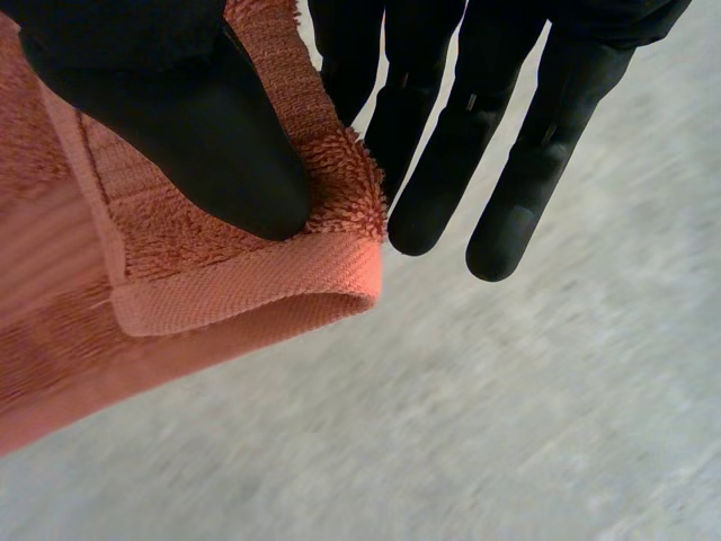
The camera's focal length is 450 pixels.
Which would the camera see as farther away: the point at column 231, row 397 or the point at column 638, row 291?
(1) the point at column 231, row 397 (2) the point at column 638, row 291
2
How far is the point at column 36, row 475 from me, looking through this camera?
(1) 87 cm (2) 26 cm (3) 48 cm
3
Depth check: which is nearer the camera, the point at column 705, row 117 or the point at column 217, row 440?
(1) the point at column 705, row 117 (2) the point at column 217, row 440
2
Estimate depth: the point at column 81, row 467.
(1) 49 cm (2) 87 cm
1
